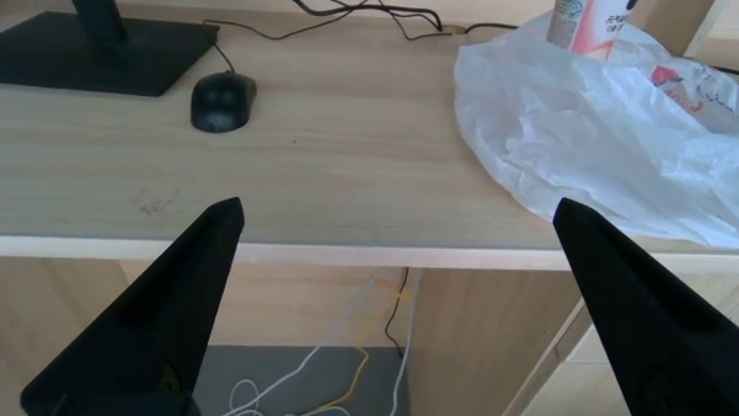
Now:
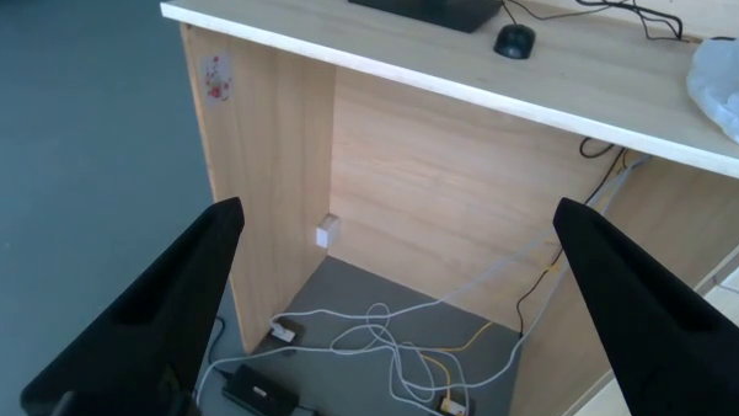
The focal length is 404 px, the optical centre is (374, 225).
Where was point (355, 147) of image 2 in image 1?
hidden
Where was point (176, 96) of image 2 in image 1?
out of view
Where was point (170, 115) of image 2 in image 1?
out of view
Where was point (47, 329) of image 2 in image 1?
out of view
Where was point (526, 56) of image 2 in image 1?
[242, 120]
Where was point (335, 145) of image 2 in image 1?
hidden
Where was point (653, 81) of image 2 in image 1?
[417, 114]
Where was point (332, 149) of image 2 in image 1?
hidden
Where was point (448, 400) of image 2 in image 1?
out of view
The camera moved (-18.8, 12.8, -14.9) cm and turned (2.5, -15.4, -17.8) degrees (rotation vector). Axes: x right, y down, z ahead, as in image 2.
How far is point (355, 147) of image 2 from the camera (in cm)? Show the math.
In image 1: hidden, so can't triangulate
Estimated depth ≈ 105.5 cm
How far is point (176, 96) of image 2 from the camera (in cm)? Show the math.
In image 1: out of view, so can't triangulate
Estimated depth ≈ 193.7 cm
